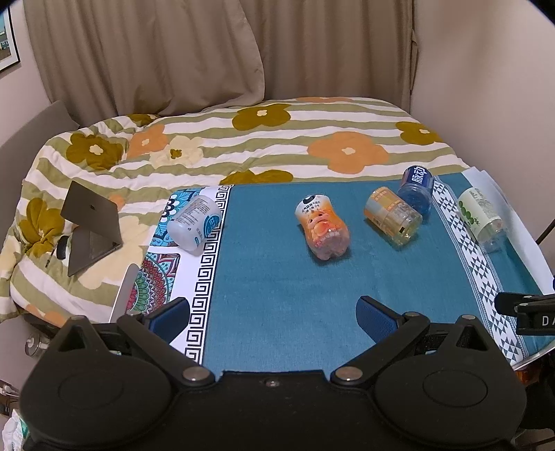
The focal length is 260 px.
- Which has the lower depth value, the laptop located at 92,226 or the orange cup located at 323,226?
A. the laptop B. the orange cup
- B.
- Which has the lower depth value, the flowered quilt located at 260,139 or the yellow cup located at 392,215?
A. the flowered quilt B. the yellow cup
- B.
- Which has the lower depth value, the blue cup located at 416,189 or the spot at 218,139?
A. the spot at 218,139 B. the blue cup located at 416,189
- B.
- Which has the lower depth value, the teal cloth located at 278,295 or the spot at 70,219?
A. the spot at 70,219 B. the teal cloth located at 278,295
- B.
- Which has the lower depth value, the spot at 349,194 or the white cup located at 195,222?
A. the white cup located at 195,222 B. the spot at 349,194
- A.
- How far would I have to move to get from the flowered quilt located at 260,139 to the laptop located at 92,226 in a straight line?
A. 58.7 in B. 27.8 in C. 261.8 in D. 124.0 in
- B.
